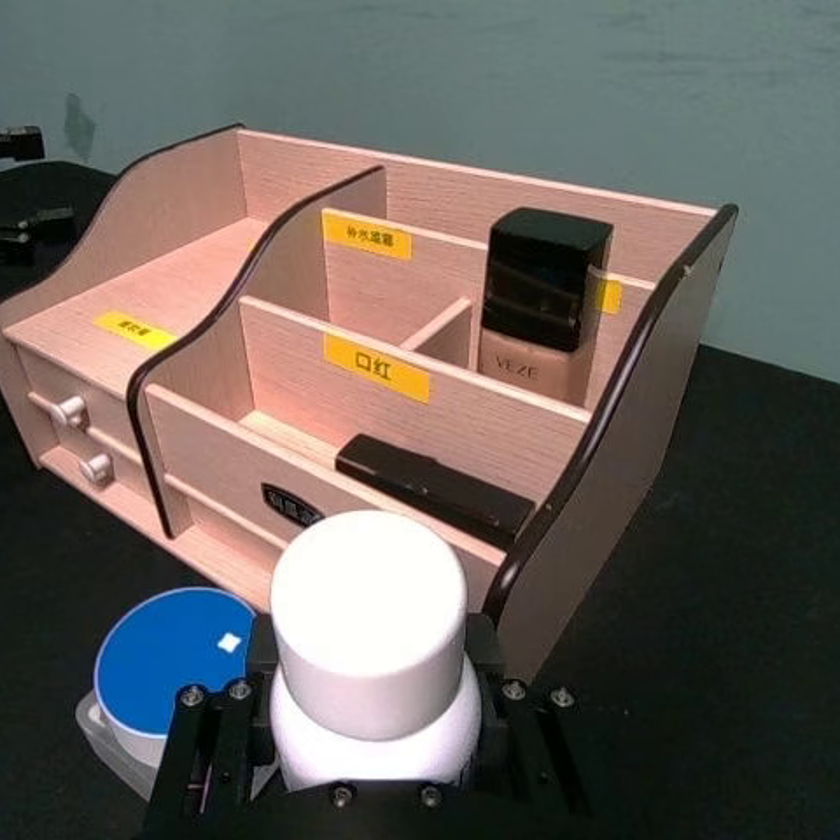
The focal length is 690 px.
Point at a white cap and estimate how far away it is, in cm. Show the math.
Location: (370, 585)
Edges: (369, 511), (369, 739)
Size in the image = 739 - 511 = 228 px
True size ≈ 4.1 cm
Depth = focal length · true size / size in the image = 690 · 4.1 / 228 = 12.4 cm
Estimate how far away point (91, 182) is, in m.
0.782
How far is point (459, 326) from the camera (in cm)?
29.5
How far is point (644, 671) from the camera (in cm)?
26.2
